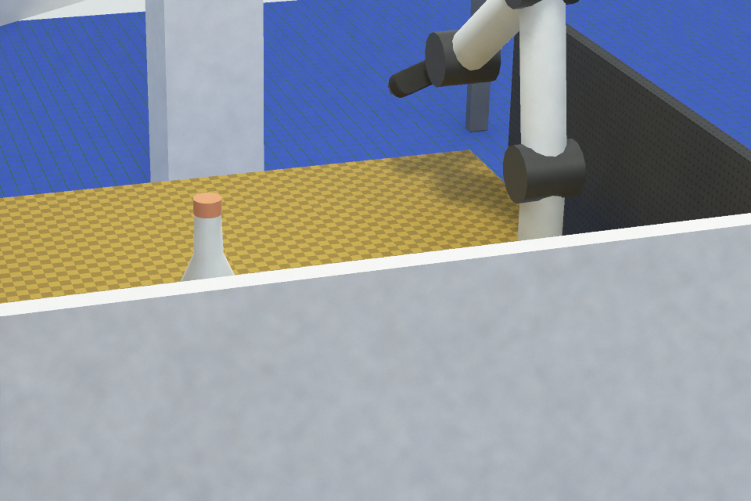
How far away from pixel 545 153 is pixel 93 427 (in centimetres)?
115.5

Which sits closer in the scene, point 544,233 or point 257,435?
point 257,435

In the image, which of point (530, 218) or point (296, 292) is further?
point (530, 218)

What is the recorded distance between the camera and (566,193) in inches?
92.87

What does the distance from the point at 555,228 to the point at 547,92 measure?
18.8 centimetres

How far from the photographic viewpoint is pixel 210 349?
1294mm

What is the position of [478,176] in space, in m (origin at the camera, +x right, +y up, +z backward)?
(0.159, 0.114, -2.768)

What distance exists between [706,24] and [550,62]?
4.296 meters

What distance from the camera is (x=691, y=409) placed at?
57.50 inches

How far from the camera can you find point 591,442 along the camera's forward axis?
1441 mm

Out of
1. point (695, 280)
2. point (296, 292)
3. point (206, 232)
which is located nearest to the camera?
point (296, 292)

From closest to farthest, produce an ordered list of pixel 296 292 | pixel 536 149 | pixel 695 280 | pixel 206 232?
1. pixel 296 292
2. pixel 695 280
3. pixel 206 232
4. pixel 536 149

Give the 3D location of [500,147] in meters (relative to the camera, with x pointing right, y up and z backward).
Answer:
(0.367, 0.302, -5.271)

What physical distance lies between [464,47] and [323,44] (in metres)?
3.701

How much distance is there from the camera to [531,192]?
233.2cm

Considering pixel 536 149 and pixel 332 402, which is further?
pixel 536 149

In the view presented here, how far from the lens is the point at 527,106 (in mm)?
2326

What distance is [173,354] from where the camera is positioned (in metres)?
1.285

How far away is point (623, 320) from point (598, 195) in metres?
1.211

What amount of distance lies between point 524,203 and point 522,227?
3.5 cm

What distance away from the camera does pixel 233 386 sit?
1.312 meters

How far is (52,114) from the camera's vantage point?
17.856 feet

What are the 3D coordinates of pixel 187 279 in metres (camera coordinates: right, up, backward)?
(-0.200, -0.031, -1.905)
